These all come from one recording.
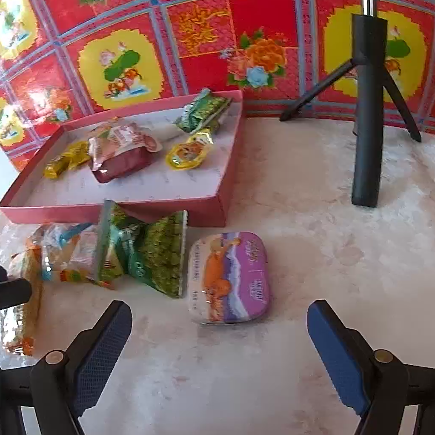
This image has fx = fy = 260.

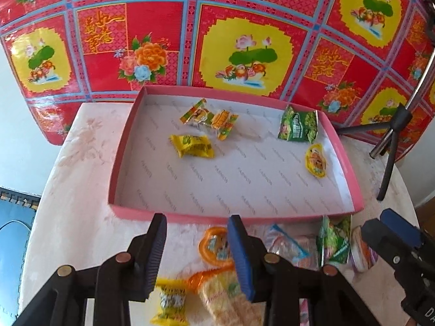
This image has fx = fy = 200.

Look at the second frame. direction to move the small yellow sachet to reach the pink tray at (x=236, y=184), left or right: right
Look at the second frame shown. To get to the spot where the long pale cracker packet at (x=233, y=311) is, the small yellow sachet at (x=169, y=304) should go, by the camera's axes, 4.8 cm right, 0.6 cm down and 0.3 cm back.
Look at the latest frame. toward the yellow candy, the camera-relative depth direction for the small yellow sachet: farther
